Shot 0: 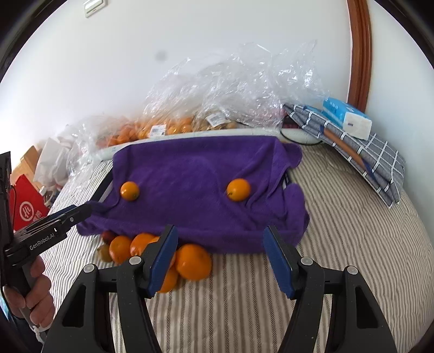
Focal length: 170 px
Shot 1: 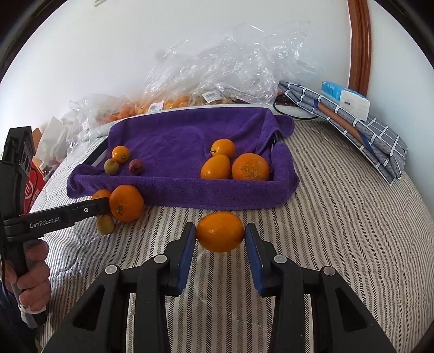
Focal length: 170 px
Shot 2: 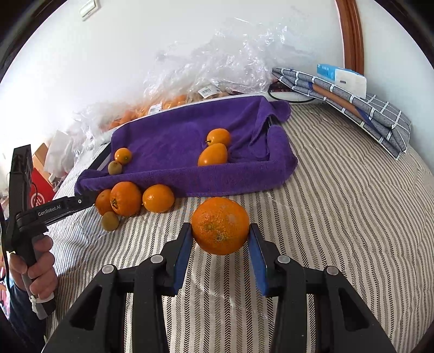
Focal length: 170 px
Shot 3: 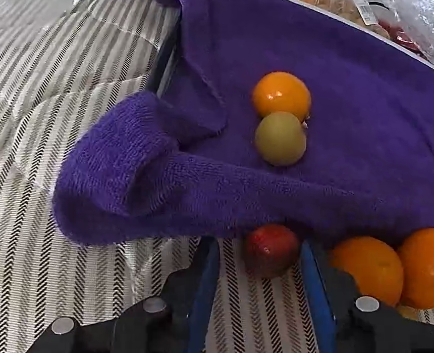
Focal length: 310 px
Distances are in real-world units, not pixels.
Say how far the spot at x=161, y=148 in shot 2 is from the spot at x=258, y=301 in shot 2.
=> Best guess: 268 mm.
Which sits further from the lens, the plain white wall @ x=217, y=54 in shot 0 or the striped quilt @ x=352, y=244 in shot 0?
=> Looks like the plain white wall.
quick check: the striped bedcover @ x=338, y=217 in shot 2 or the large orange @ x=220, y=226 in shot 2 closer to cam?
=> It looks like the large orange is nearer.
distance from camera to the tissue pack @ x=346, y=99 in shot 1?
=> 253 mm, roughly.
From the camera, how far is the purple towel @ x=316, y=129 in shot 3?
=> Estimated at 190 mm.
